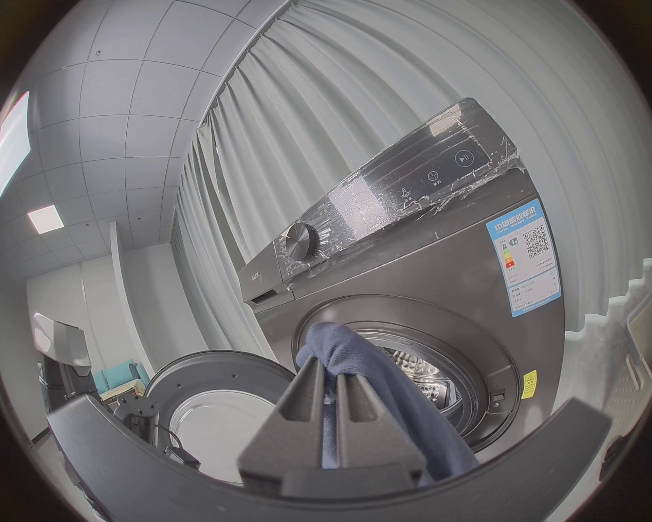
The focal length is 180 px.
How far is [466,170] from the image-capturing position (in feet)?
0.43

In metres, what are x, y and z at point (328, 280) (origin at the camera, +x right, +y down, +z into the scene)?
(0.002, 0.032, 0.269)

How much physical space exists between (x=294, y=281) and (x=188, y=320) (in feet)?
13.19

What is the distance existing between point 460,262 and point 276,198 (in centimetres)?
104.6

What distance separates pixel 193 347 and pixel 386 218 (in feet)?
13.66

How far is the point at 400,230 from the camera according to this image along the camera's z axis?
19.0 centimetres

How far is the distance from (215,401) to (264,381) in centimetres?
12.1

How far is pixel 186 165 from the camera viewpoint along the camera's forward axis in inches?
71.07

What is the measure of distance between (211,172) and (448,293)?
1.92 metres

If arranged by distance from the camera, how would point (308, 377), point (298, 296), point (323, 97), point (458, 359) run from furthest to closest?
point (323, 97) > point (298, 296) > point (458, 359) > point (308, 377)

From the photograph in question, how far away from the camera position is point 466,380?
177 mm

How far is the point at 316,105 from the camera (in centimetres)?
76.0

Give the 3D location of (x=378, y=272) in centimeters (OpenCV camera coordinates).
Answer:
(6.5, 1.5, 21.9)

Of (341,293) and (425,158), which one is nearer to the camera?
(425,158)

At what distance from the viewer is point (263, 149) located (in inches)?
40.32

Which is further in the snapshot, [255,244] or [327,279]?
[255,244]

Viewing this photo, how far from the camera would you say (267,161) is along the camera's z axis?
1.02m

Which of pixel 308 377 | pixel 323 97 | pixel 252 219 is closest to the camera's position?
pixel 308 377

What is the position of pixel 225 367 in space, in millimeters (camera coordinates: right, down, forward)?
(-216, 228, 308)

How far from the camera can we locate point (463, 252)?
157mm

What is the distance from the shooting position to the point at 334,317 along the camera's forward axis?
0.30 meters

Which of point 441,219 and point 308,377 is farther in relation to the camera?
point 441,219

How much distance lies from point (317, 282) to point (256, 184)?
1.12 metres
